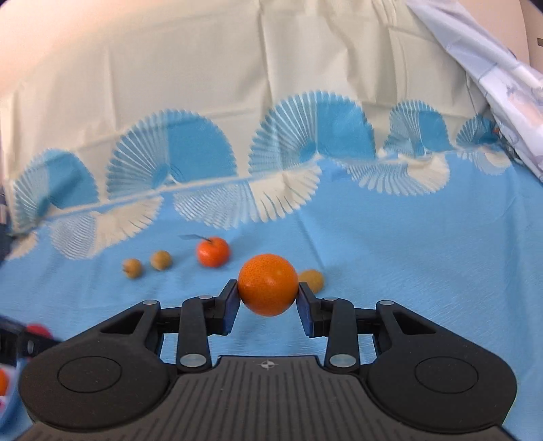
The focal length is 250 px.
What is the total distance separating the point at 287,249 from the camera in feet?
0.974

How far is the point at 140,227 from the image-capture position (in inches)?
15.01

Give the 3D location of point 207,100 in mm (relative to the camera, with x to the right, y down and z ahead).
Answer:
(-115, -238, 425)

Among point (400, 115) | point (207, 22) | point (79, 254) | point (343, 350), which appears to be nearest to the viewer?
point (343, 350)

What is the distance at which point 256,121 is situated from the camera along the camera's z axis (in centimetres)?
45.1

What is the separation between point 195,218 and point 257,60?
0.320m

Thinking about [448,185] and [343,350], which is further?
[448,185]

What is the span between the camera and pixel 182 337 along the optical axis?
68 mm

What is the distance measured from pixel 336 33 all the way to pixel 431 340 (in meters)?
0.560

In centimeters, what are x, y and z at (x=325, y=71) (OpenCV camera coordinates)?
(11.1, -30.7, 42.2)

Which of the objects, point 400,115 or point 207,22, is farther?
point 400,115

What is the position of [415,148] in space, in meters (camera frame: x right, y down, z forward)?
(0.333, -0.181, 0.491)

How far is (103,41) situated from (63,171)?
0.285m

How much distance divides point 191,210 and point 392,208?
1.018 ft

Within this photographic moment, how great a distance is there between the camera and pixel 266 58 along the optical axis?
41.1 cm

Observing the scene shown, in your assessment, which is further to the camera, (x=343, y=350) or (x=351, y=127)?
(x=351, y=127)

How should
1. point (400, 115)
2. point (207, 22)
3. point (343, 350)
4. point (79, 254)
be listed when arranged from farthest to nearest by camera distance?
point (400, 115) > point (207, 22) > point (79, 254) > point (343, 350)

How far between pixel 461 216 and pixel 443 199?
47mm

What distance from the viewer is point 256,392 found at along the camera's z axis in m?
0.047

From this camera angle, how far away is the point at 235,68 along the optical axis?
0.411 m

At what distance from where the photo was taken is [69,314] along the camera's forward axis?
0.774ft

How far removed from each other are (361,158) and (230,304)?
43.9cm

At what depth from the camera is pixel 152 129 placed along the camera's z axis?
1.382 feet
